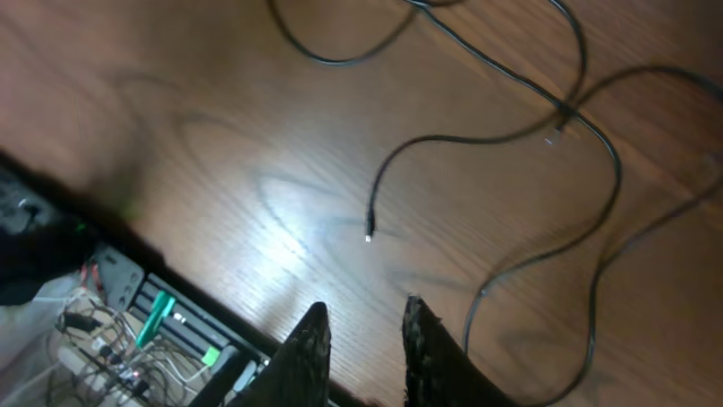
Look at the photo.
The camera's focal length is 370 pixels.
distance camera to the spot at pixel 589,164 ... 0.361 metres.
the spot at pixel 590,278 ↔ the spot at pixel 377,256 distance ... 0.222 metres.
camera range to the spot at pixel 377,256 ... 0.410 metres.
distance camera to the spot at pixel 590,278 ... 0.377 metres.
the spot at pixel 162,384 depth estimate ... 0.460 metres.
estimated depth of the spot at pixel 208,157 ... 0.424 metres.
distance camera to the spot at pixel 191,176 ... 0.431 metres.
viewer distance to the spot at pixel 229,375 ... 0.411 metres.
